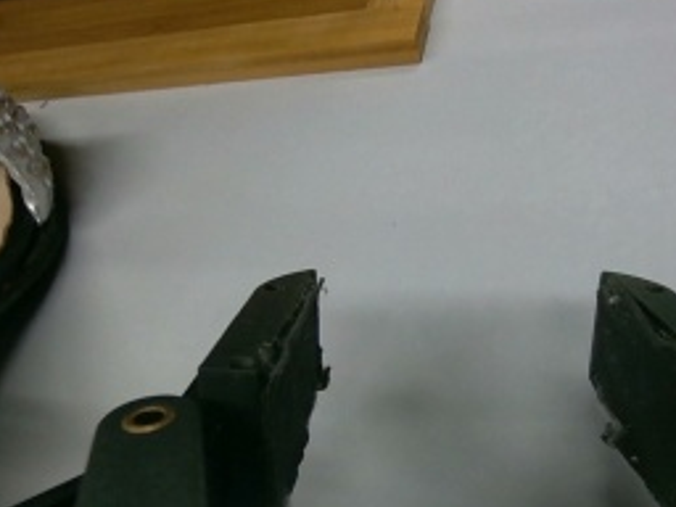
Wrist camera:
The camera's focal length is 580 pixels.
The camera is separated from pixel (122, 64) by 23 centimeters.
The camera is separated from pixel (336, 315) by 14 centimeters.
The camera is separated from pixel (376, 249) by 15 centimeters.
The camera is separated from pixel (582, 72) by 16 centimeters.
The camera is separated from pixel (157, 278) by 17 centimeters.
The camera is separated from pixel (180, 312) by 16 centimeters.
